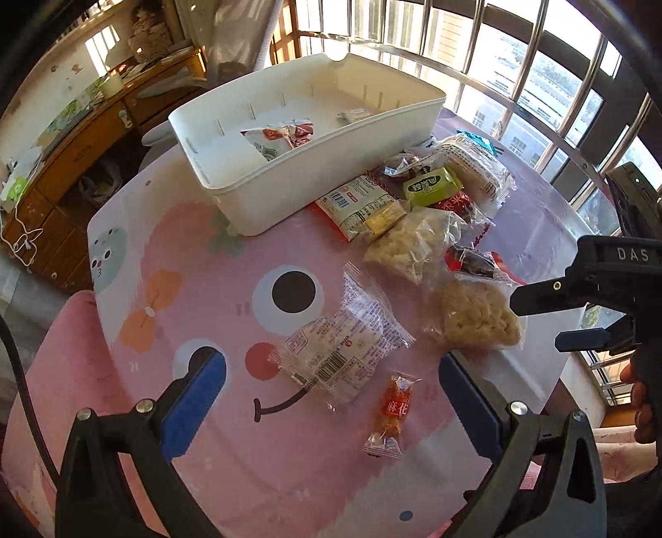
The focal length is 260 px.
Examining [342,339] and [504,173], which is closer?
[342,339]

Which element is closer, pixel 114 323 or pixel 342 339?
pixel 342 339

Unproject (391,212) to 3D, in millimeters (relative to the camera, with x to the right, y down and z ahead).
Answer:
(59, -64, 231)

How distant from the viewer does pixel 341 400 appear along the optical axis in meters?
0.199

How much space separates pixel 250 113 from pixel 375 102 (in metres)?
0.211

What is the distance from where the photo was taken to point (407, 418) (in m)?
0.189

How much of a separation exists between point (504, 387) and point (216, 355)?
0.820 feet

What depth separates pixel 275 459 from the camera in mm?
179

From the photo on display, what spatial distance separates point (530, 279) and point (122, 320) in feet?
1.610

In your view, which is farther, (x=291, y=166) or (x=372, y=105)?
(x=372, y=105)

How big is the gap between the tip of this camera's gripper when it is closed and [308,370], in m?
0.073

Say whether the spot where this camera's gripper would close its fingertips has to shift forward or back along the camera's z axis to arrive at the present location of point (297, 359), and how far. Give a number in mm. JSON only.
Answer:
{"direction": "forward", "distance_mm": 64}

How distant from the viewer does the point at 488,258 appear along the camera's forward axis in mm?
197

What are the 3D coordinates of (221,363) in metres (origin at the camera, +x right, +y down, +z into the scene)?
(-0.048, 0.037, 0.101)

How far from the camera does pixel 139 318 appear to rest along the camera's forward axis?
0.233 m

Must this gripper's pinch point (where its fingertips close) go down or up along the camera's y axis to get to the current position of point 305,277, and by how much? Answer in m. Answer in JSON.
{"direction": "up", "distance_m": 0.038}

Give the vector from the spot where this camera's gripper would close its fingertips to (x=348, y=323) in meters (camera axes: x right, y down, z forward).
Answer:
(0.014, -0.004, 0.051)

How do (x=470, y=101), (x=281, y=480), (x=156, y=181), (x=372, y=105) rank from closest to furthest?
(x=281, y=480), (x=156, y=181), (x=372, y=105), (x=470, y=101)

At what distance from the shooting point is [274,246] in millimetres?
259

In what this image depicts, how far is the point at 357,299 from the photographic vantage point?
0.192m

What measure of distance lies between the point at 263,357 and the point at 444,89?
64.5cm

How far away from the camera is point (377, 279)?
240 mm

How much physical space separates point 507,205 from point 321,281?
274 mm

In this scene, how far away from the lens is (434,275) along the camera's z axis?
0.211 m

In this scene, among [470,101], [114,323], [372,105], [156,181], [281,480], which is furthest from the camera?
[470,101]

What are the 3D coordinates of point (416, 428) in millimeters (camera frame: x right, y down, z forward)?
(75, 128, 185)

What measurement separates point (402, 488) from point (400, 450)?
41 mm
